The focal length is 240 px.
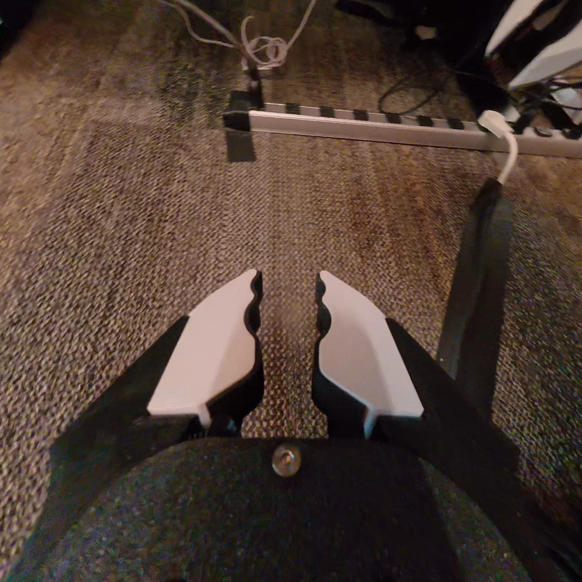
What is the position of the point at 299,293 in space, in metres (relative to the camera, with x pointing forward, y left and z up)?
(0.333, -0.012, -0.003)

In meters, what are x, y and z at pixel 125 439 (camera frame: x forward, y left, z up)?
(0.055, 0.037, -0.033)

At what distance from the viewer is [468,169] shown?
1.563 feet

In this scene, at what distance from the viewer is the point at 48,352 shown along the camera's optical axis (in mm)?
270

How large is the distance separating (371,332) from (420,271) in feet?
1.083

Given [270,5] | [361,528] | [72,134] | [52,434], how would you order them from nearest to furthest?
[361,528]
[52,434]
[72,134]
[270,5]

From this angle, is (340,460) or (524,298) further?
(524,298)

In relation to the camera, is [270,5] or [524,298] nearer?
[524,298]

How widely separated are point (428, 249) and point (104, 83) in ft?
2.186

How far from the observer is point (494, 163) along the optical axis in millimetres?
491

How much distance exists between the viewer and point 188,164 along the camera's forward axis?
40.6 centimetres

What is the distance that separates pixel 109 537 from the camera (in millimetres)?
39

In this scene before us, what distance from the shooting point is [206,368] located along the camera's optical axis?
72mm

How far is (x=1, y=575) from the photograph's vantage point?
7.87 inches

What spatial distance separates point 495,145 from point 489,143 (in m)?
0.015

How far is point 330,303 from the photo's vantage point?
0.331 ft

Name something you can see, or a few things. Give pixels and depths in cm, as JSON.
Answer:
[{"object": "black bar", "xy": [475, 277], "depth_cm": 36.9}]

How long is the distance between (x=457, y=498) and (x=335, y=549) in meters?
0.024
